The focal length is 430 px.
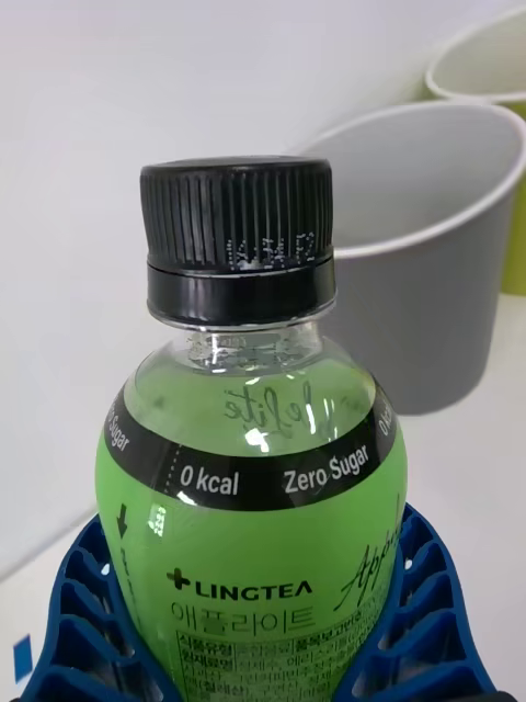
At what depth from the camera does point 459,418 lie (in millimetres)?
408

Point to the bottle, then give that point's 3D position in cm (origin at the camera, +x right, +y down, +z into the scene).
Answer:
(254, 516), at (-0.1, 2.8, 7.4)

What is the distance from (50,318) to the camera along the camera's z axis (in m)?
0.37

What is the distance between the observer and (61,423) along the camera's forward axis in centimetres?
42.5

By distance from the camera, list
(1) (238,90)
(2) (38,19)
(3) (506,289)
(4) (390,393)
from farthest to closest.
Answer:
(3) (506,289) → (4) (390,393) → (1) (238,90) → (2) (38,19)

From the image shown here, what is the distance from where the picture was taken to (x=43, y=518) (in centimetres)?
47.5

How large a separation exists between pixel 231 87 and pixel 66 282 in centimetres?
20.8

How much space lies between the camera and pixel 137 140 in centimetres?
32.9

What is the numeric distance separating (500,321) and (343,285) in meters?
0.25

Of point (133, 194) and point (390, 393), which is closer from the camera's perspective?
point (133, 194)

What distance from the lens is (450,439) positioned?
1.305 feet

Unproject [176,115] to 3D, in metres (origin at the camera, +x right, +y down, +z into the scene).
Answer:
(-0.066, -0.185, 0.333)

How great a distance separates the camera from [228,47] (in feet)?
1.07

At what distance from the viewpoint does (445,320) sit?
0.33 metres

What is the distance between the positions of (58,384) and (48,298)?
0.286ft

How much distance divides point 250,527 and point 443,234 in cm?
23.5

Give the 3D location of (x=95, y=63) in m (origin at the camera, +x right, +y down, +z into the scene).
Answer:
(-0.113, -0.198, 0.291)

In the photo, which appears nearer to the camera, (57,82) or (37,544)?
(57,82)
